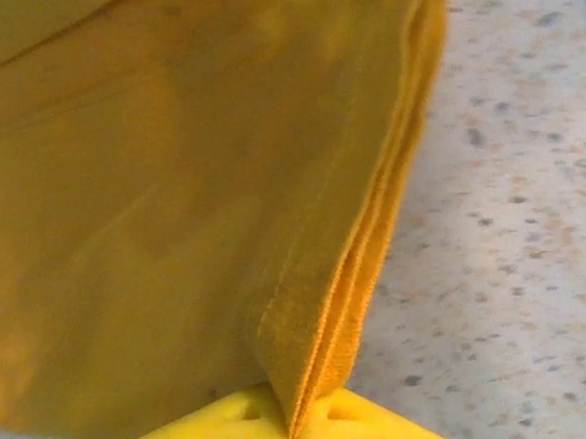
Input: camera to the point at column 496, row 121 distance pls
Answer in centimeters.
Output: 14.2cm
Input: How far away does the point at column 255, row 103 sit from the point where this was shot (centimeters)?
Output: 16.8cm
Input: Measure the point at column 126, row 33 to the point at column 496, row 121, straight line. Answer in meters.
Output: 0.120m
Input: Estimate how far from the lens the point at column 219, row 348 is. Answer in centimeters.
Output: 18.3cm
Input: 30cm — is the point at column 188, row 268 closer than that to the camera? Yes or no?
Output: Yes
